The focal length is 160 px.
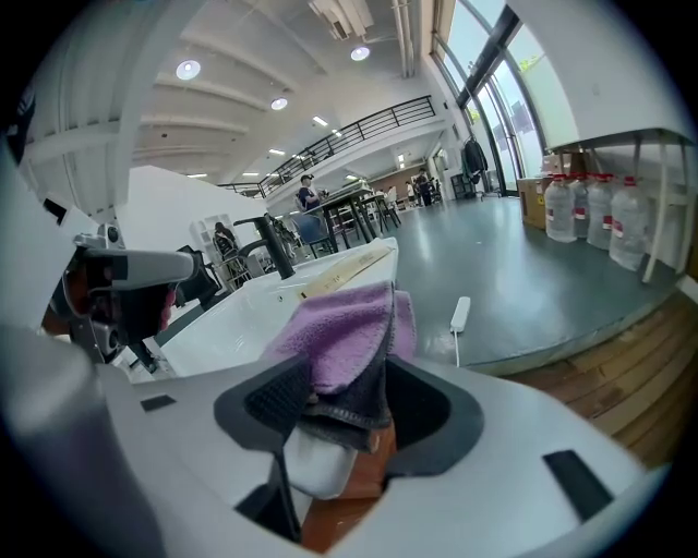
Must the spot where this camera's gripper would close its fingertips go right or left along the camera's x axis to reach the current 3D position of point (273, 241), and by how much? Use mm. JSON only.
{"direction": "left", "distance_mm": 195}

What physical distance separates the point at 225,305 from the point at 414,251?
5.379ft

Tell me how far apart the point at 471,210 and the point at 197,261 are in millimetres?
4475

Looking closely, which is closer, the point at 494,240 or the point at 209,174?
the point at 494,240

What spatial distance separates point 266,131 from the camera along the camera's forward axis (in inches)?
205.31

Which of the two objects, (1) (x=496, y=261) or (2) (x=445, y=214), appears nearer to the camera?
(1) (x=496, y=261)

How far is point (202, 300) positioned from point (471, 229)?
10.752 feet

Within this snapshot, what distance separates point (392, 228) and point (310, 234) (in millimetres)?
1886

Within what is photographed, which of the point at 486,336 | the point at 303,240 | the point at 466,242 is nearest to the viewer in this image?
the point at 486,336

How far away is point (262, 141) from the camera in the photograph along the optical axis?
5.53 meters

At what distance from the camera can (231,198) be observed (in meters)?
3.74

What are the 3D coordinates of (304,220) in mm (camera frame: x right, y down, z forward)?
(-586, -699, 1996)

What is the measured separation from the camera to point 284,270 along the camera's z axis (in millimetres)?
425

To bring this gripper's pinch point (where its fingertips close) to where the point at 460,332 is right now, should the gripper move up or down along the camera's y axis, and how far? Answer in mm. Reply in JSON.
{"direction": "down", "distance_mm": 188}

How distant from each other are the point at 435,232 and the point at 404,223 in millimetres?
1361

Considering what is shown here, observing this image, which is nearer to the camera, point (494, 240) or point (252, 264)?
point (494, 240)

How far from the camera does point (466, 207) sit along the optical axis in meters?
2.79

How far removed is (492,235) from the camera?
1284 mm

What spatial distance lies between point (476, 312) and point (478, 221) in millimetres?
1804

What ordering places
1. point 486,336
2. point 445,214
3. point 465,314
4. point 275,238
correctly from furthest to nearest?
point 445,214, point 465,314, point 486,336, point 275,238

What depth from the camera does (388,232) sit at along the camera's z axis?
9.648 feet

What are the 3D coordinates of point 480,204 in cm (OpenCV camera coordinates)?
(267.3, -146.8, 271.0)

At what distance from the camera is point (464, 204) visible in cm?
320.4

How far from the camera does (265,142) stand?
18.463ft

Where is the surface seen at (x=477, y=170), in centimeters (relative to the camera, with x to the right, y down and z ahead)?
(282.9, -235.2, 275.7)

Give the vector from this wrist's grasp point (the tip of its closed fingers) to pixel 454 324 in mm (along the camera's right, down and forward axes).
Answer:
(442, 153, 503)

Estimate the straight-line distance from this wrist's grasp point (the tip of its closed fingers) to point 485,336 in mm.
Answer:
703
